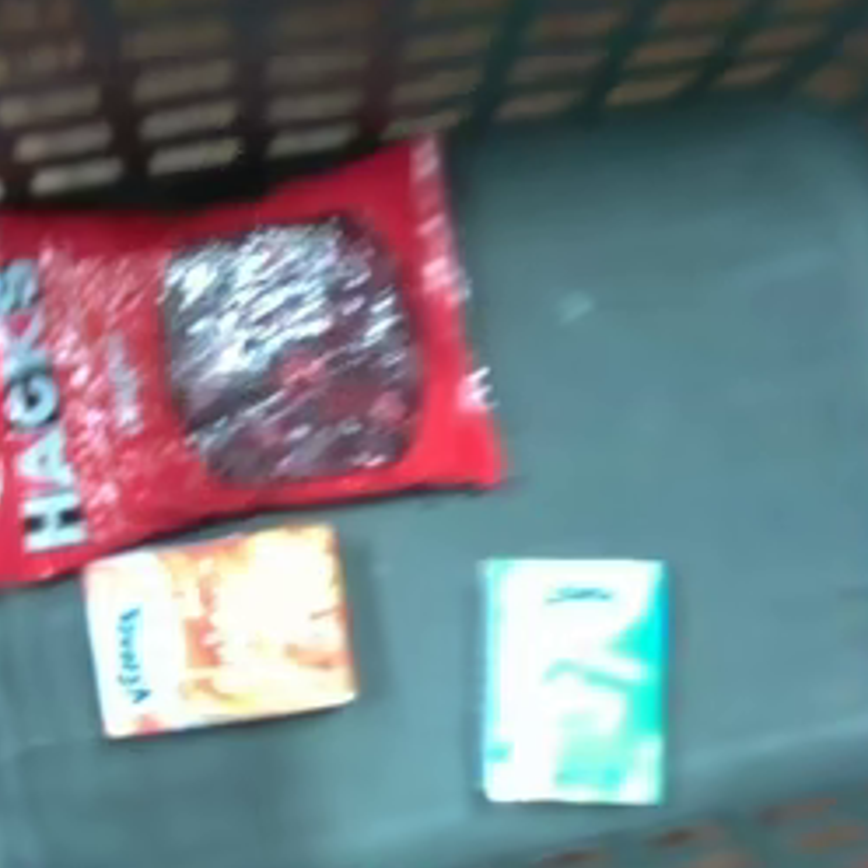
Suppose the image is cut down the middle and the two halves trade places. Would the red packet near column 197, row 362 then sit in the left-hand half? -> No.
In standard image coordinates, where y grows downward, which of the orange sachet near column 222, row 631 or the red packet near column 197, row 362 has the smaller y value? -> The red packet.
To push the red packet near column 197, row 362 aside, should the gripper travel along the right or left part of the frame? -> Left.
